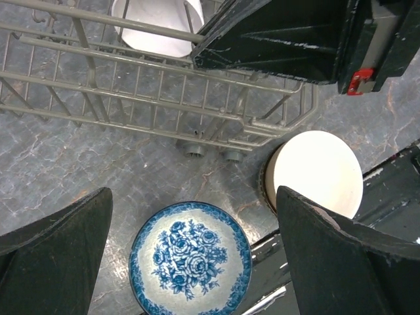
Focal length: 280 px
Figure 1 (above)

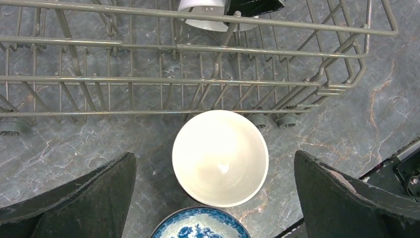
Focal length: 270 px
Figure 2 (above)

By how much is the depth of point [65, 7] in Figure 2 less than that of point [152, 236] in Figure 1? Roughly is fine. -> 12 centimetres
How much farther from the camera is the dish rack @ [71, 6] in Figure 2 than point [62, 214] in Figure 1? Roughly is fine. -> 7 centimetres
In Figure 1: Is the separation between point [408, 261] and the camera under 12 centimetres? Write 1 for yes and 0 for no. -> 1
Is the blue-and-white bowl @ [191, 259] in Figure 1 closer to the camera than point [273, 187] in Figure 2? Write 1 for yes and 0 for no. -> 1
